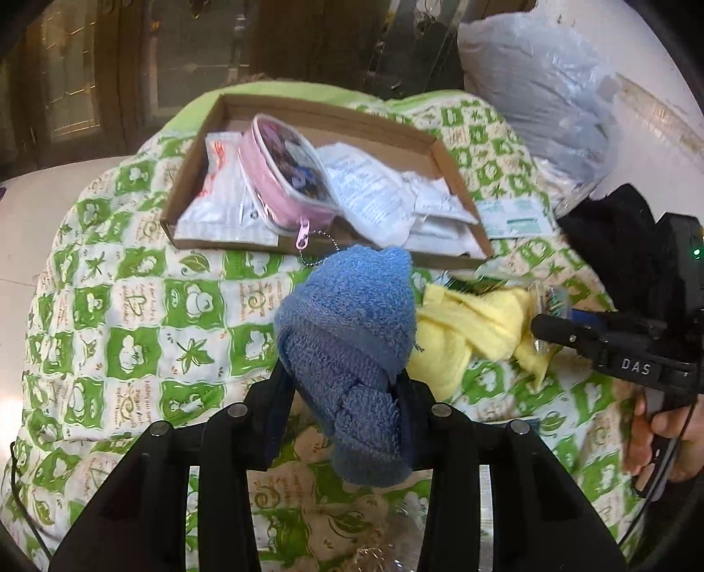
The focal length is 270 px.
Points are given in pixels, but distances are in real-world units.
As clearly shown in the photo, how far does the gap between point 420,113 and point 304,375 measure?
0.431 meters

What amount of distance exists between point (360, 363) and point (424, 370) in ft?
0.319

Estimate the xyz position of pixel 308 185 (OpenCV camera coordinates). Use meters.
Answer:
(-0.021, -0.068, 0.169)

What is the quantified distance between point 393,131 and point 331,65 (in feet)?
2.573

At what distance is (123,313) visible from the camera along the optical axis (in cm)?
15.1

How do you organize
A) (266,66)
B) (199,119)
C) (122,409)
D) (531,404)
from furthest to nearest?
(266,66) > (199,119) > (531,404) > (122,409)

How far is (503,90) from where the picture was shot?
0.376 meters

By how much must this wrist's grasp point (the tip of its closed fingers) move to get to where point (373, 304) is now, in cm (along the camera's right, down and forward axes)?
(1.2, -2.9, -3.5)

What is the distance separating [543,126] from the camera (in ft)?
1.118

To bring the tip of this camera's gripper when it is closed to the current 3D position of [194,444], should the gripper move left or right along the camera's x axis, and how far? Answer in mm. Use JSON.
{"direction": "left", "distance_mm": 45}

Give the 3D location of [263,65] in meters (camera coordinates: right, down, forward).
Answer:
(-0.290, -0.854, 0.747)

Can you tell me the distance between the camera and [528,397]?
0.175 m

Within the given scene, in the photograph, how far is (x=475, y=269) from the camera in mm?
271

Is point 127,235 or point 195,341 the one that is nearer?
point 195,341

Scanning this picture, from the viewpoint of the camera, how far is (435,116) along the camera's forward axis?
34.5 centimetres

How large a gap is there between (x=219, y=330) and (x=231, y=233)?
0.218 feet

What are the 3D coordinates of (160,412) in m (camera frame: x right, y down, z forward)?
(-0.109, 0.076, 0.126)

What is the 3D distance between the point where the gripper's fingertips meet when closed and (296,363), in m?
0.039

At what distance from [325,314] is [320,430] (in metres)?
0.097

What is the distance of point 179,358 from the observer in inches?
5.92

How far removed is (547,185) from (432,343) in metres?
0.455

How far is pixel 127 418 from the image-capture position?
11.7cm

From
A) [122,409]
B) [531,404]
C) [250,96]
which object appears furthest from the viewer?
[250,96]

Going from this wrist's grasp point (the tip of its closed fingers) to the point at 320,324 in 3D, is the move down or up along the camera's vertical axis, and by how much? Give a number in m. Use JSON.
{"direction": "up", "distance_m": 0.023}

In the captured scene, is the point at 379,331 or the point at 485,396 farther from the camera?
the point at 485,396

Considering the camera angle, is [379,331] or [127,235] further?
[127,235]

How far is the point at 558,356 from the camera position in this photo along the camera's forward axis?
18.1cm
